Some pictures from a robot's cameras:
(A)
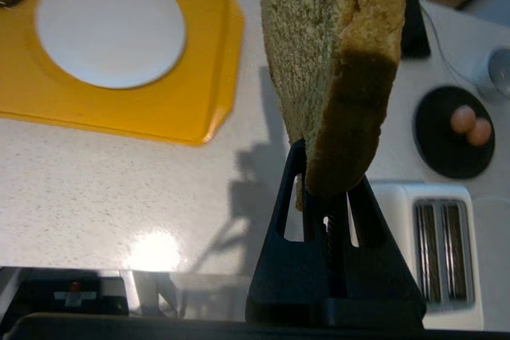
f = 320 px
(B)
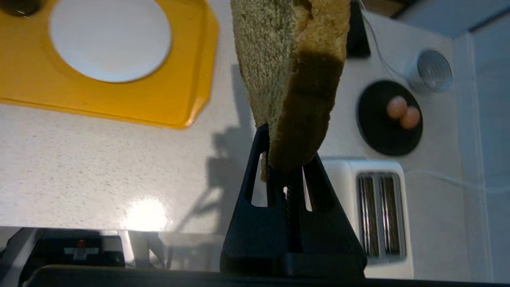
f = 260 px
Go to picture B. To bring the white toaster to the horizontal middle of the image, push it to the left.
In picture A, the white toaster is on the right.
